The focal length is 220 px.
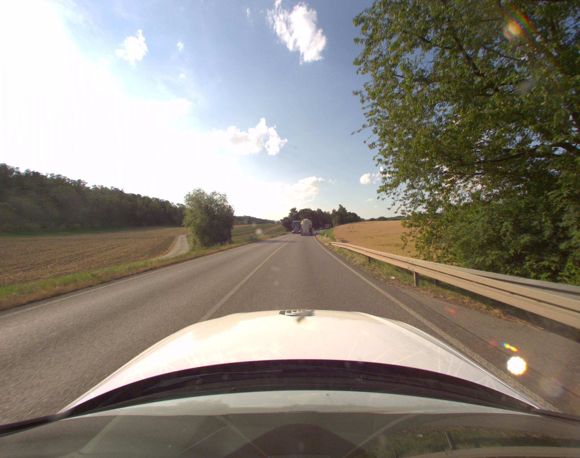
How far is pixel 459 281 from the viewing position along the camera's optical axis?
4073 millimetres

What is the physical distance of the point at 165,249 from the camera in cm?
3902

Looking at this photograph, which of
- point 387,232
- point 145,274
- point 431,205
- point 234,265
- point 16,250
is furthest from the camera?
point 387,232

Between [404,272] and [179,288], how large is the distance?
6.47 metres

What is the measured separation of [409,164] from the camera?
7.82m

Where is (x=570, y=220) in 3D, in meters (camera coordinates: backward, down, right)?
(-4.84, -0.15, 6.16)

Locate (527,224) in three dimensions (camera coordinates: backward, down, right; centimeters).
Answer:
(-559, -9, 601)

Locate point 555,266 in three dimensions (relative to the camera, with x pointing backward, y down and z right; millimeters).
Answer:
(-5266, 940, 6340)

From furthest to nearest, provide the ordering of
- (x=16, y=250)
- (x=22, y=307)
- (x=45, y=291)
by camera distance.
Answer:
(x=16, y=250) > (x=45, y=291) > (x=22, y=307)

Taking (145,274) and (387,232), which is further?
(387,232)

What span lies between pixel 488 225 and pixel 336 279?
438cm

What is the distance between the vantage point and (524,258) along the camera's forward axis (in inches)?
224

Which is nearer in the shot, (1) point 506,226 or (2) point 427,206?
(1) point 506,226

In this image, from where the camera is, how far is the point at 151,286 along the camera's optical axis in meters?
5.96

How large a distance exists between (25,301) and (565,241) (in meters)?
12.2

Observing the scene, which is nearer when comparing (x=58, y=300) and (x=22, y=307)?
(x=22, y=307)

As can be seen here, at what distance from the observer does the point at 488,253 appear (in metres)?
6.28

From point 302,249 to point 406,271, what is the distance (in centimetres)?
976

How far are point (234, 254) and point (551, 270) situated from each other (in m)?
13.1

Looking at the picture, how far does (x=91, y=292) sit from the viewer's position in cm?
547

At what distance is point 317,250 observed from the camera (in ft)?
52.7

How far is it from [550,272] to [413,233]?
23.0 feet

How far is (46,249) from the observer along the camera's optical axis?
148 ft
